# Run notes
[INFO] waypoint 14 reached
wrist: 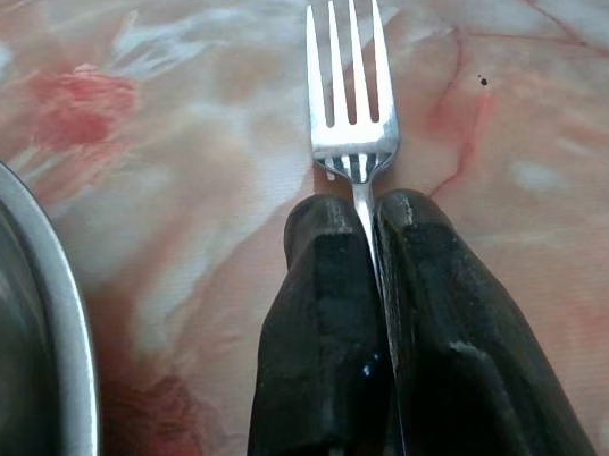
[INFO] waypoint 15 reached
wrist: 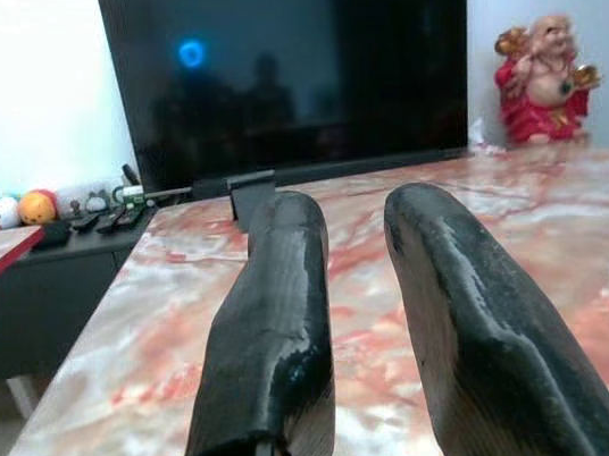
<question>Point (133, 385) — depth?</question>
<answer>approximately 36.1 centimetres</answer>
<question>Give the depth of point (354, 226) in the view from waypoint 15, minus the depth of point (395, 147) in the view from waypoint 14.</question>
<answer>51.4 centimetres</answer>
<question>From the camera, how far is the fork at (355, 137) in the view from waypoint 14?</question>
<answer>approximately 13.3 centimetres</answer>
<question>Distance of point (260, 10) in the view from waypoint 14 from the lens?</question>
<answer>approximately 18.7 centimetres</answer>
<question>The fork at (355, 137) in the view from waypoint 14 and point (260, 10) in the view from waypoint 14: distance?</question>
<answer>approximately 8.8 centimetres</answer>
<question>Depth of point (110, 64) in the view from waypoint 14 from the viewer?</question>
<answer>approximately 17.5 centimetres</answer>
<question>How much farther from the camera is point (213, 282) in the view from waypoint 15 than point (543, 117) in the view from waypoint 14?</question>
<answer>39.0 centimetres</answer>
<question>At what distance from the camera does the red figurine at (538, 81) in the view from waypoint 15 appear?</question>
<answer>approximately 142.8 centimetres</answer>
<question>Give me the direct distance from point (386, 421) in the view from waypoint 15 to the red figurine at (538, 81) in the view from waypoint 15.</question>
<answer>approximately 145.3 centimetres</answer>
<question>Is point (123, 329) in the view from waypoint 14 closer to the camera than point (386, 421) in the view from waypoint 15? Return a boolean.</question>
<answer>true</answer>
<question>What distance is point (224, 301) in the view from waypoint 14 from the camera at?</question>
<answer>approximately 11.0 centimetres</answer>
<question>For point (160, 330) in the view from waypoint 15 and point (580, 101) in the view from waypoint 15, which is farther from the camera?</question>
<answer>point (580, 101) in the view from waypoint 15</answer>
